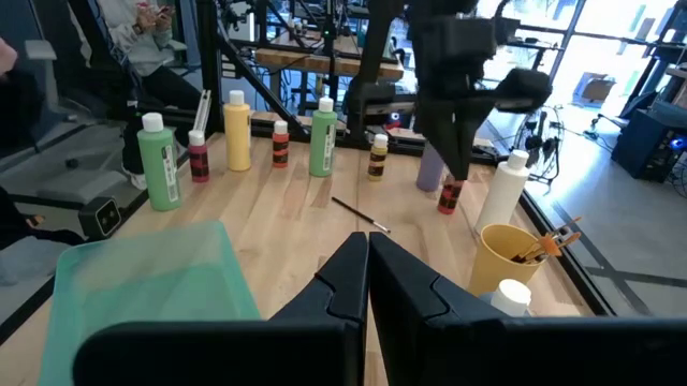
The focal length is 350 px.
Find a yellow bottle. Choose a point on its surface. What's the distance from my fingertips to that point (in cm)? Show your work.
Where the fingertips would meet: at (374, 251), depth ≈ 10.9 cm
Yellow bottle: at (237, 118), depth ≈ 67.2 cm
Forward = object depth − fingertip depth = 67.2 − 10.9 = 56.3 cm
Right of the fingertips ≈ -20.8 cm
Down from the fingertips ≈ -16.0 cm
Total distance = √(forward² + right² + down²) = √(56.3² + (-20.8)² + (-16.0)²) = 62.1 cm
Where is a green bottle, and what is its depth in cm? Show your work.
Pixel: (156, 138)
Edge pixels: (151, 112), (168, 210)
Size in the image = √((168 − 151)² + (210 − 112)²) = 99 px
Real size ≈ 16.3 cm
Depth = focal length × real size / size in the image = 350 × 16.3 / 99 = 57.6 cm
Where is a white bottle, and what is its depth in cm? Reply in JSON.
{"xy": [511, 176], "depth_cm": 55.6}
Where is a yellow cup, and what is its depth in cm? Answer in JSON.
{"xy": [507, 240], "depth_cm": 47.7}
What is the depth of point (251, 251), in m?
0.534
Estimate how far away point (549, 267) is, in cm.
57.4
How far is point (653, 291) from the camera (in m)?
1.762
